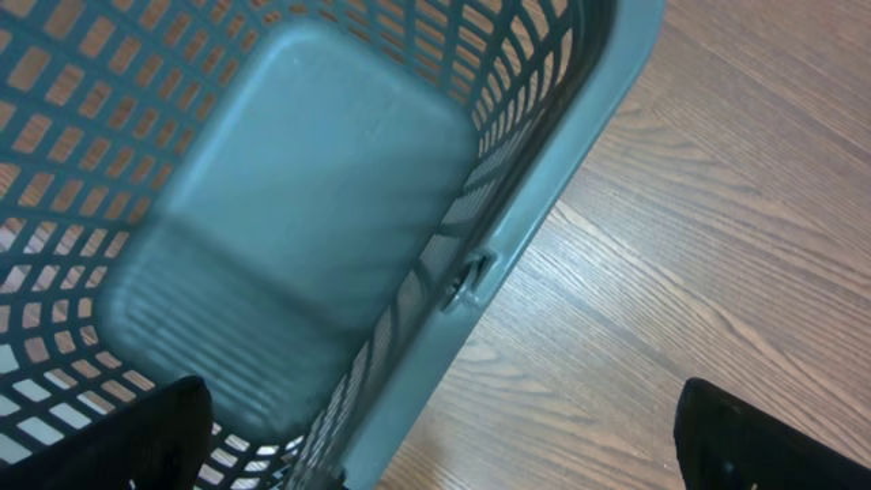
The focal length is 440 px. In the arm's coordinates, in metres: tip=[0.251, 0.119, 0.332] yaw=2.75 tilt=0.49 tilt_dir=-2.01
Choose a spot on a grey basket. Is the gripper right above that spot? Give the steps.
Grey basket: at (289, 164)
Spot straight below the gripper: (430, 343)
Offset right in the picture ~ -0.133 m
Offset up in the picture ~ 0.121 m
Picture right, in the arm's axes = (cos(yaw), sin(yaw)) = (cos(2.75), sin(2.75)) = (-0.924, 0.382)
Picture up, in the arm's axes = (-sin(yaw), cos(yaw)) = (-0.382, -0.924)
Move = offset right * picture right + offset up * picture up = -0.133 * (-0.924, 0.382) + 0.121 * (-0.382, -0.924) = (0.077, -0.163) m
Goal = tip + move = (0.251, 0.119) + (0.077, -0.163) = (0.328, -0.044) m
Length of the move = sqrt(0.077**2 + (-0.163)**2) = 0.180 m
Lined up (within 0.02 m)? 0.180 >= 0.02, so no
